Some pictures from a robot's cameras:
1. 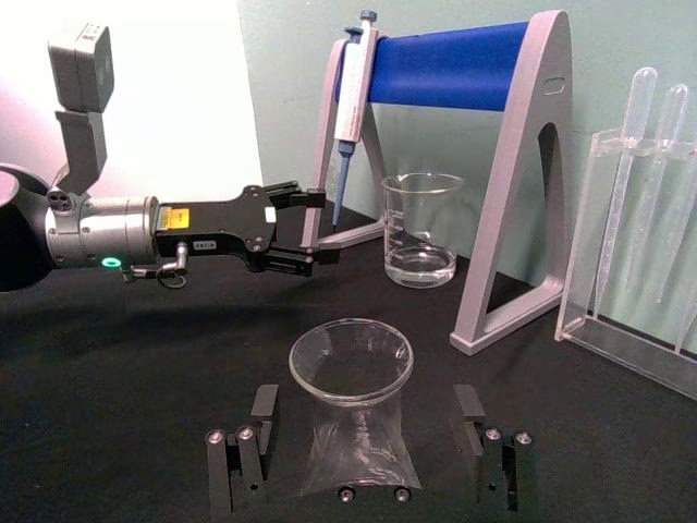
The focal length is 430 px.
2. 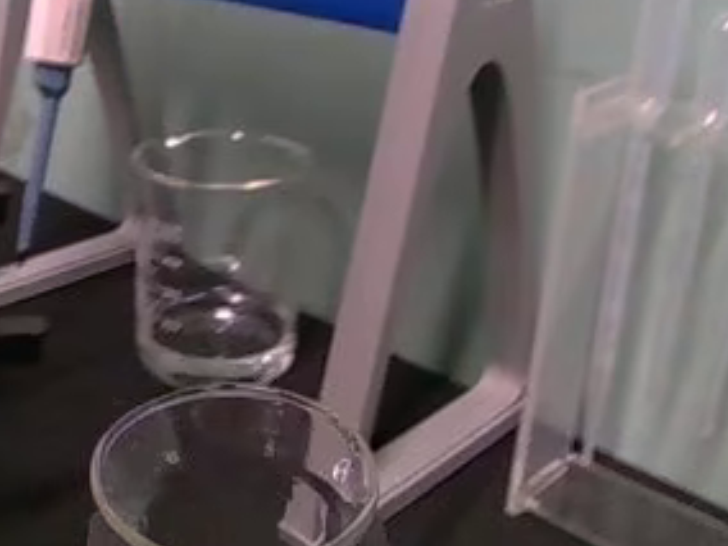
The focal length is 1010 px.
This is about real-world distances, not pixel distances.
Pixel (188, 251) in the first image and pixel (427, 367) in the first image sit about 8.8 inches from each other.
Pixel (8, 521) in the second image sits 16.2 inches from the camera.
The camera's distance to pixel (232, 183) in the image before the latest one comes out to 43.2 inches.
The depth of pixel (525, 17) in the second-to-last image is 16.5 inches.
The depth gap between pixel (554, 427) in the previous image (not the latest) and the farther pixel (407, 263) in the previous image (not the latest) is 7.7 inches.
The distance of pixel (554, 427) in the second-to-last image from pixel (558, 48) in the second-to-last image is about 11.0 inches.
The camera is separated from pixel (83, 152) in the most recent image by 28.7 inches.
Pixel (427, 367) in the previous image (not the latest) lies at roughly 14.6 inches from the camera.
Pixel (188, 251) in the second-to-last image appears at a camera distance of 13.7 inches.
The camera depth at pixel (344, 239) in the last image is 23.3 inches.
